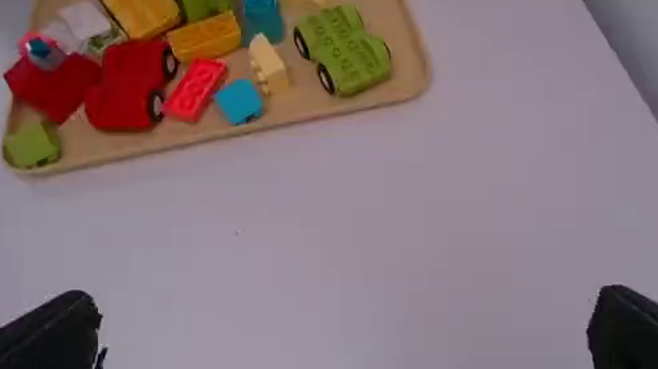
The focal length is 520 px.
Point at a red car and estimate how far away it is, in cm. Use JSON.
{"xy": [125, 102], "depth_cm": 44.0}
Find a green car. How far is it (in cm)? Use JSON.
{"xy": [351, 58], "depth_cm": 45.1}
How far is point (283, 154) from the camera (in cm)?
43.1
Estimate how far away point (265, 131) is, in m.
0.45
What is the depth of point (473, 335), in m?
0.34
